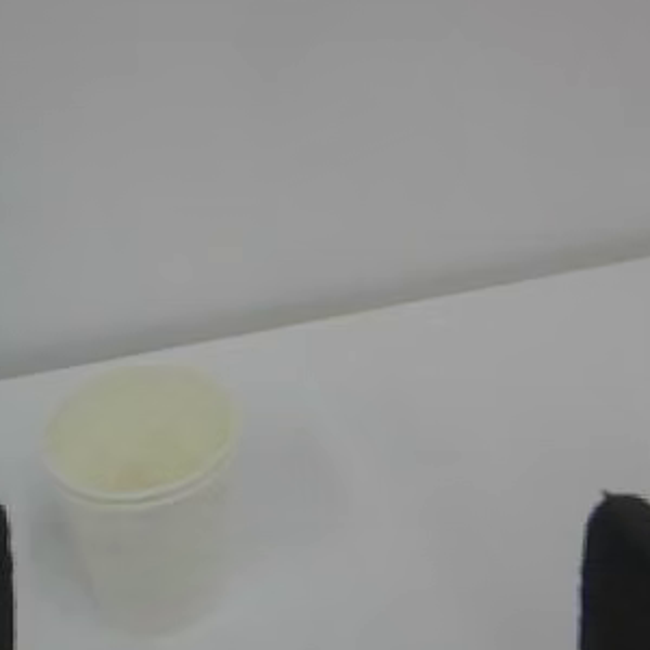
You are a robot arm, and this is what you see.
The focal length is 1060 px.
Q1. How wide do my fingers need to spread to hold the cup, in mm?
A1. 55

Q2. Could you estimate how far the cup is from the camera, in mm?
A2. 402

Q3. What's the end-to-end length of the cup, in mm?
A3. 99

